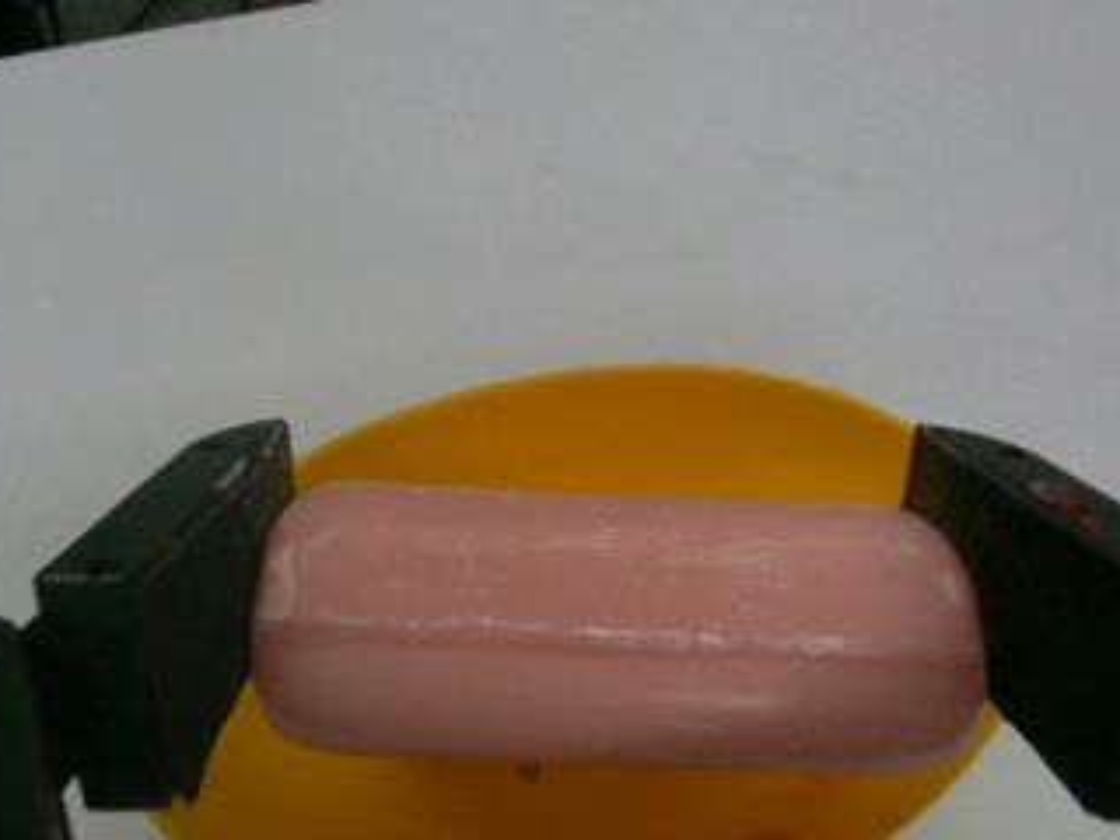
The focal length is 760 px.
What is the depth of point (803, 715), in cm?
7.2
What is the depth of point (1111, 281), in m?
0.201
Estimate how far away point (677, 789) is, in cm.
11.8
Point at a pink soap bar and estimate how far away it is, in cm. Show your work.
Position in the image: (533, 628)
Edge pixels: (257, 613), (981, 646)
Size in the image = sqrt((981 - 257)^2 + (646 - 613)^2) = 725 px
True size: about 7.2 cm
Depth = focal length * true size / size in the image = 760 * 7.2 / 725 = 7.5 cm
